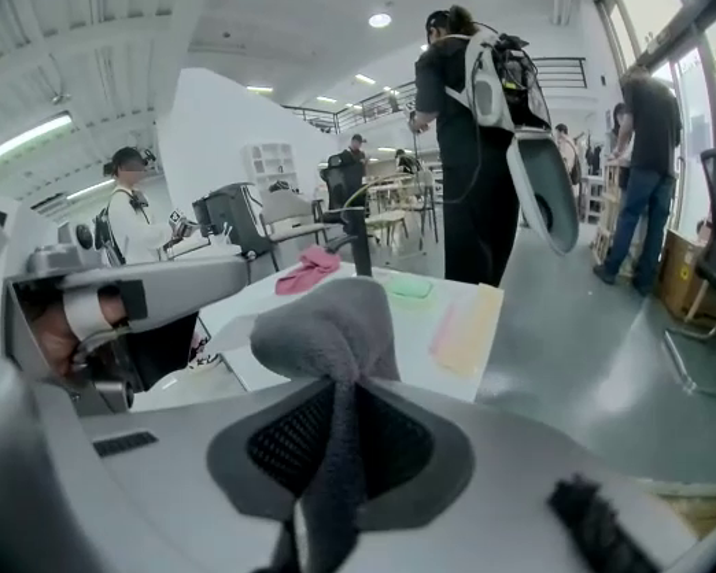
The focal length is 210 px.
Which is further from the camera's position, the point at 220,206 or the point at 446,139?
the point at 220,206

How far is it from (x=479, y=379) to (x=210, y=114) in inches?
173.06

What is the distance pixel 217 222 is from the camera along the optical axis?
2340 millimetres

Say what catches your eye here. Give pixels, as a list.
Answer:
- dark grey towel (327, 326)

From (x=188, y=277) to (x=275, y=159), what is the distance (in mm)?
4443

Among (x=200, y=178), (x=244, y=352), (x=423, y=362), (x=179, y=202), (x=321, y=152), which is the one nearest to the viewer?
(x=423, y=362)

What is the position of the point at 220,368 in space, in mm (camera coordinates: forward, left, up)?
(1276, 990, -604)

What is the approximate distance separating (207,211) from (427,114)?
2.89 metres

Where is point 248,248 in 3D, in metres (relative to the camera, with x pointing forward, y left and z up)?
(2.513, 1.452, 0.494)

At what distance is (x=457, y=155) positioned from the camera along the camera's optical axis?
0.64m

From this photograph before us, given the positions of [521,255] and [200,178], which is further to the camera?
[200,178]

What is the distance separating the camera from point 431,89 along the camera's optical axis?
21.78 inches

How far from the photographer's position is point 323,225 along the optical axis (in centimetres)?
162.9

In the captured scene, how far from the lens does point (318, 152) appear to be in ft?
14.34

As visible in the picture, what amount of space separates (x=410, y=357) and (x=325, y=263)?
1.228ft

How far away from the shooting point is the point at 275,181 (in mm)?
3543

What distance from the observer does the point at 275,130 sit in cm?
333.0

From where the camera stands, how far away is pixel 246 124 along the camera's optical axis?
111.72 inches
